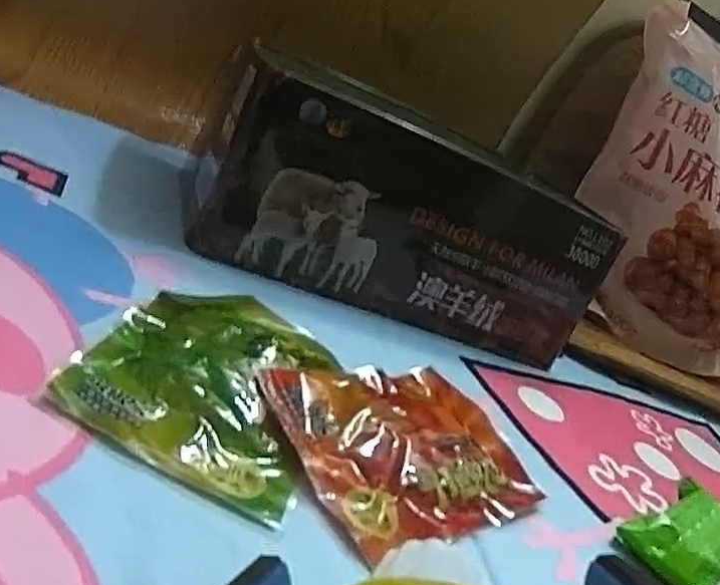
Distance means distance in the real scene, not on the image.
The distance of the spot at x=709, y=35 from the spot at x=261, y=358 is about 46 cm.
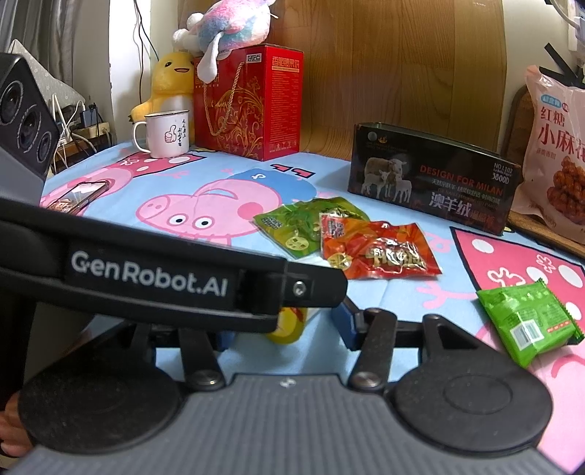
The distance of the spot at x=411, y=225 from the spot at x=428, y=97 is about 27 cm.
